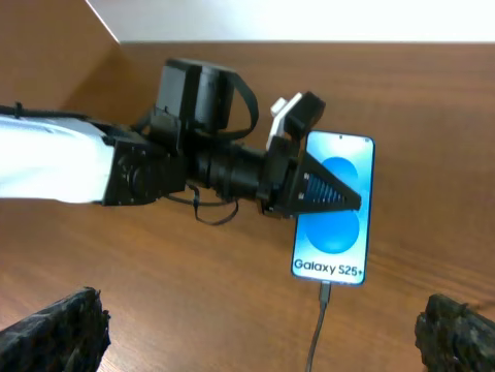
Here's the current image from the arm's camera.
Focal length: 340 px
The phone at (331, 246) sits 25.9 cm from the gripper's fingertips.
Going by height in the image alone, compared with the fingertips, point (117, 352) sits lower.
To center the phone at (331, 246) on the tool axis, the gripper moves 6.7 cm to the right and 12.8 cm down.
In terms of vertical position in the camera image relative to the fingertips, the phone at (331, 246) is further up.
